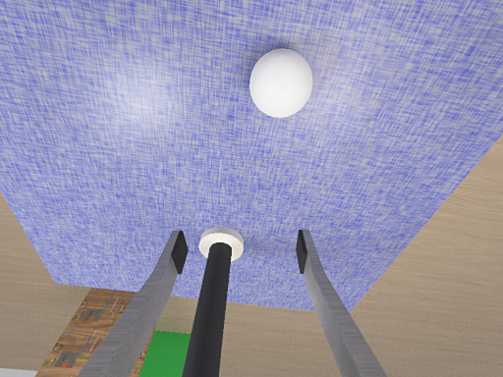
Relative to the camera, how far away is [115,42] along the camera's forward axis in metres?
0.27

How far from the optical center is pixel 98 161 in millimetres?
368

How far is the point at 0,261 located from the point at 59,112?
7.665 ft

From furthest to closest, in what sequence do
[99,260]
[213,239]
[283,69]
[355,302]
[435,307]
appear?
[435,307] → [355,302] → [99,260] → [213,239] → [283,69]

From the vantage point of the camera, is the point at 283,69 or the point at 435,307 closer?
the point at 283,69

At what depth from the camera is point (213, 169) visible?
37.1cm

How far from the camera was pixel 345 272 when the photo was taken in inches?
20.69

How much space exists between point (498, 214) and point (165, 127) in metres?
1.96

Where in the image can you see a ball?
[281, 82]

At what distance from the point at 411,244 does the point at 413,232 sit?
1.39 m

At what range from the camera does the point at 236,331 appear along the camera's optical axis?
94.31 inches

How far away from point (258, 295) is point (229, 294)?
78mm

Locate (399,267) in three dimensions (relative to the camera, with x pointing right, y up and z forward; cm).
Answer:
(111.7, -59.8, 170.5)

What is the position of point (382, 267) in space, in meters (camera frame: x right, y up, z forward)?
(0.297, -0.179, 0.512)

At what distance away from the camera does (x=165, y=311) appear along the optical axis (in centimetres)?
218.2

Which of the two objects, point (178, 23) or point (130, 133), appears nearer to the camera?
point (178, 23)

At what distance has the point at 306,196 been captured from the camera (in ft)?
1.31

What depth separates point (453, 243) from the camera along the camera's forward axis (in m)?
1.54
